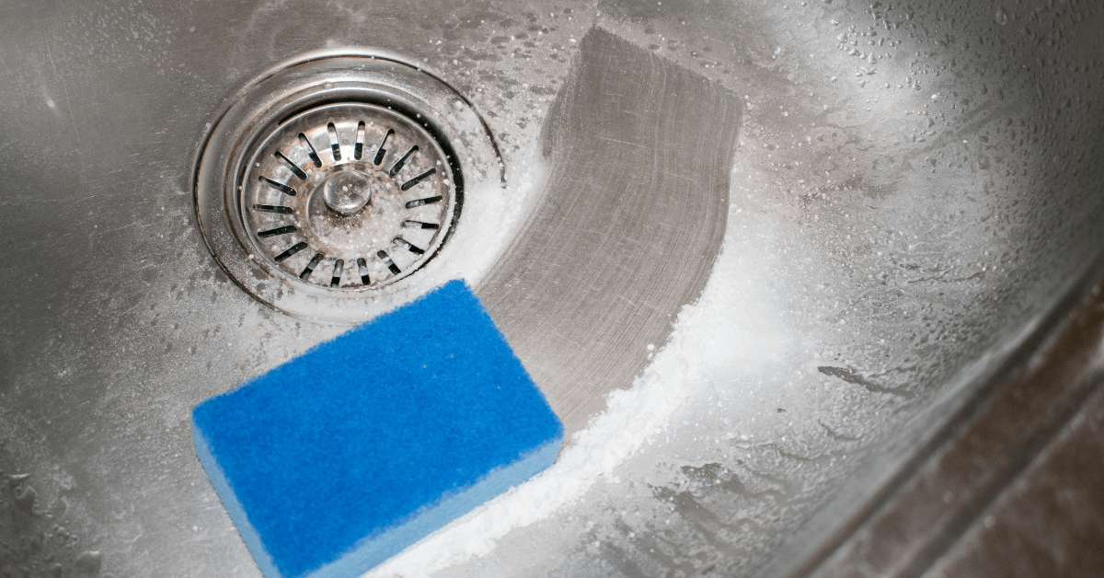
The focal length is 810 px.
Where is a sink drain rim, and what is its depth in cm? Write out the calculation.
Pixel: (304, 98)
Edges: (206, 243), (449, 86)
Size in pixels = sqrt((449 - 206)^2 + (243 - 86)^2) = 289 px
Physical size: about 10.3 cm
Distance = focal length * physical size / size in pixels = 810 * 10.3 / 289 = 28.9 cm
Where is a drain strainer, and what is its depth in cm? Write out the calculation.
Pixel: (339, 182)
Edges: (211, 248), (474, 111)
Size in pixels = sqrt((474 - 211)^2 + (248 - 111)^2) = 297 px
Physical size: about 10.5 cm
Distance = focal length * physical size / size in pixels = 810 * 10.5 / 297 = 28.6 cm
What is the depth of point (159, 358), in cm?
26.4
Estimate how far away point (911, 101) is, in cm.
28.4
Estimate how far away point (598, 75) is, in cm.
29.6
